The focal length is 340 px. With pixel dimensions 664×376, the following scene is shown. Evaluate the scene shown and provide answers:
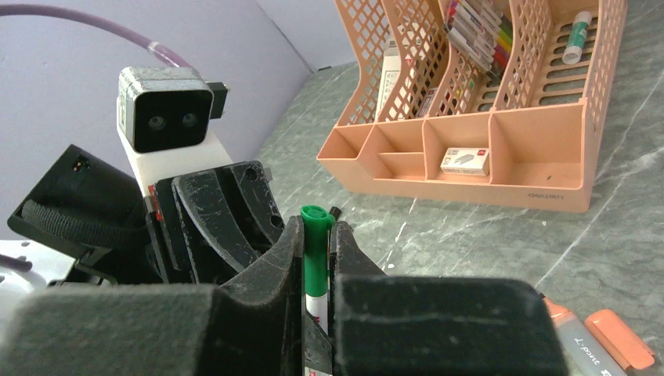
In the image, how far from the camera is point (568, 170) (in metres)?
0.362

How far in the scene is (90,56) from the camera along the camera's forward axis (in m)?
0.630

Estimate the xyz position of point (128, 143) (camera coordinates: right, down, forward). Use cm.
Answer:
(-11.5, -2.4, 18.6)

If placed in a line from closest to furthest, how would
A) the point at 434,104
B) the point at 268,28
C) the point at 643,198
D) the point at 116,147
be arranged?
1. the point at 643,198
2. the point at 434,104
3. the point at 116,147
4. the point at 268,28

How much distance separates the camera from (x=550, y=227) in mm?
343

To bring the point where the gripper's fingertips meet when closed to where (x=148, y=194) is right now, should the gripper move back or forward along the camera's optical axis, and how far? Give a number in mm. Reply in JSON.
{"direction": "forward", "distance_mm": 36}

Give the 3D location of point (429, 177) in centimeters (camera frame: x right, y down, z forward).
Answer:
(11.4, -1.1, 42.3)

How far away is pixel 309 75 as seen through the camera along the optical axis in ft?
3.215

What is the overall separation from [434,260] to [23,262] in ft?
1.265

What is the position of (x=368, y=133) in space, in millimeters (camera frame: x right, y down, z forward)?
(44, -77, 492)

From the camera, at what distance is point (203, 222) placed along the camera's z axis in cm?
17.4

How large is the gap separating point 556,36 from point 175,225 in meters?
0.549

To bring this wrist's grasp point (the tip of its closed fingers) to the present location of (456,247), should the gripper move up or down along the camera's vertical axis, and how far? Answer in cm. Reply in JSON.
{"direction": "down", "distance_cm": 5.1}

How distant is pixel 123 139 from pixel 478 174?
34.8 centimetres

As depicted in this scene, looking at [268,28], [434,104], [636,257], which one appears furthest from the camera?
[268,28]

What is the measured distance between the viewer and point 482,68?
46.9cm

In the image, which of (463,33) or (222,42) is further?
(222,42)

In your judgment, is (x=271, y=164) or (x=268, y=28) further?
(x=268, y=28)

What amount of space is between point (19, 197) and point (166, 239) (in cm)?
60.9

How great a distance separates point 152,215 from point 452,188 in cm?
32.4

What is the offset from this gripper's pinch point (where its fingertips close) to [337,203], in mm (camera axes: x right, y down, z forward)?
(4, 9, 411)

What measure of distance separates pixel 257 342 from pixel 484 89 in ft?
1.756

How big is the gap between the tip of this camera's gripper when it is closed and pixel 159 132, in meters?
0.111

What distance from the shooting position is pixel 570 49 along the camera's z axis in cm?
42.9

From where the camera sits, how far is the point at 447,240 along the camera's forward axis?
40.4cm

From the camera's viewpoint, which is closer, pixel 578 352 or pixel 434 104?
pixel 578 352

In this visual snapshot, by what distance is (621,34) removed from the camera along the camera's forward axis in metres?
0.422
